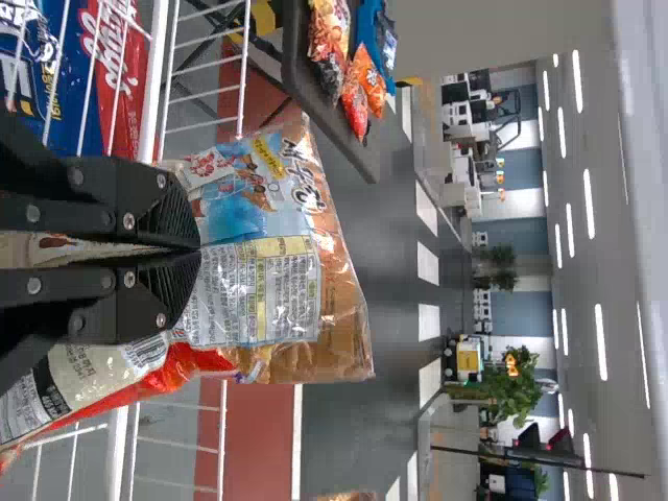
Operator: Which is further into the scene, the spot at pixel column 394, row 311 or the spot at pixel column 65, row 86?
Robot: the spot at pixel column 394, row 311
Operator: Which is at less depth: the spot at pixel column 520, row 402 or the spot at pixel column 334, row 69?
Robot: the spot at pixel column 334, row 69
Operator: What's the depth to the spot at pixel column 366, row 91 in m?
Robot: roughly 1.41 m
